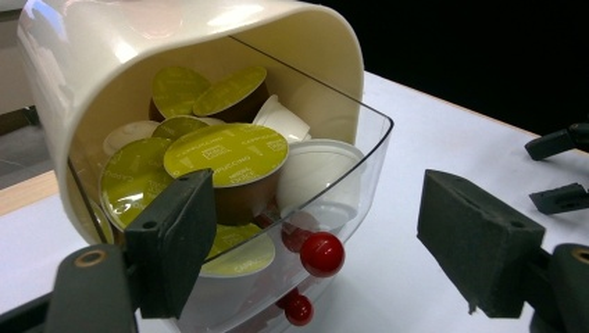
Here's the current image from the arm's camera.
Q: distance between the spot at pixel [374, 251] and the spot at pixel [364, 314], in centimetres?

5.8 centimetres

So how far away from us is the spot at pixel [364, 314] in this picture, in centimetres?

23.0 centimetres

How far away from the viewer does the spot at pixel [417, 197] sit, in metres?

0.318 metres

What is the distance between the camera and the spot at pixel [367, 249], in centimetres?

27.3 centimetres

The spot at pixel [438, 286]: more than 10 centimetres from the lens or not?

Yes

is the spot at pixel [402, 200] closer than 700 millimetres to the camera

Yes

